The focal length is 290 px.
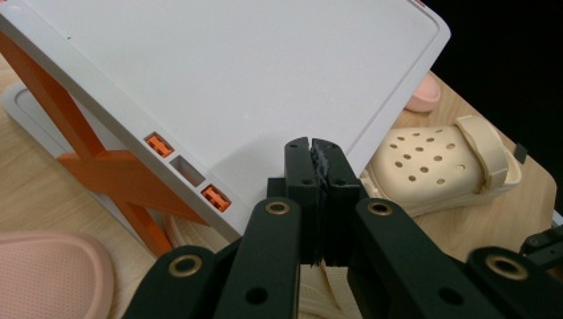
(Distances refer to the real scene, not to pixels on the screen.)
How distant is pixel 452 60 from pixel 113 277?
0.715m

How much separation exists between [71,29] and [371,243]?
5.18 inches

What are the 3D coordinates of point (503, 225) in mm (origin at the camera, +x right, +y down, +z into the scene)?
(306, 90, 394)

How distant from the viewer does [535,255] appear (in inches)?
9.55

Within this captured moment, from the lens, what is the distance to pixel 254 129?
11.8cm

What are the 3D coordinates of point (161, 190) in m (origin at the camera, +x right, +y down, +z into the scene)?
(-0.051, 0.013, 0.121)

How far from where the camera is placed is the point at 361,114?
14.4 centimetres

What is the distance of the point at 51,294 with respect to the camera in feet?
0.586

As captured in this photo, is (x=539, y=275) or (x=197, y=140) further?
(x=197, y=140)

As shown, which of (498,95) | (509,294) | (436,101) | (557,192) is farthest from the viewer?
(498,95)

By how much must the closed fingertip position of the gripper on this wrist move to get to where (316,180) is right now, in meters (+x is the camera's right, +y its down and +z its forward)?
(0.000, 0.004, -0.030)

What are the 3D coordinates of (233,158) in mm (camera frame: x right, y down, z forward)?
(-18, 0, 108)

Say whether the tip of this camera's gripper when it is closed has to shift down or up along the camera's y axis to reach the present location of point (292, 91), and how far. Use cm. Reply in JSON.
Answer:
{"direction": "up", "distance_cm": 3.4}

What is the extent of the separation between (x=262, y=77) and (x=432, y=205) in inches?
11.12

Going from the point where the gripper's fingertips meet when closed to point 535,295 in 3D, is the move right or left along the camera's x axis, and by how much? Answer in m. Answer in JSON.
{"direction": "right", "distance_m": 0.033}

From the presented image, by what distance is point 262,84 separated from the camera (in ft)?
0.431

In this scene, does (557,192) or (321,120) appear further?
(557,192)

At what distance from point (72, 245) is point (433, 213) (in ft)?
1.221

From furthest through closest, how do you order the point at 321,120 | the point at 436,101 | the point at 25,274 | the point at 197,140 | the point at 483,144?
the point at 436,101
the point at 483,144
the point at 25,274
the point at 321,120
the point at 197,140

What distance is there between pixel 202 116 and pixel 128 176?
52mm

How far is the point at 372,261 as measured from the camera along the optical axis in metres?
0.063

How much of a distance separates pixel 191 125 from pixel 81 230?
0.183 metres

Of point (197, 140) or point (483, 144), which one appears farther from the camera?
point (483, 144)

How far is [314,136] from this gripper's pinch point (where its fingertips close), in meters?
0.020

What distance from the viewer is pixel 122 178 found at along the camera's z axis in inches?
5.53

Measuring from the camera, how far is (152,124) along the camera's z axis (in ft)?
0.328

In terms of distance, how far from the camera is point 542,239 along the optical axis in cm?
23.9
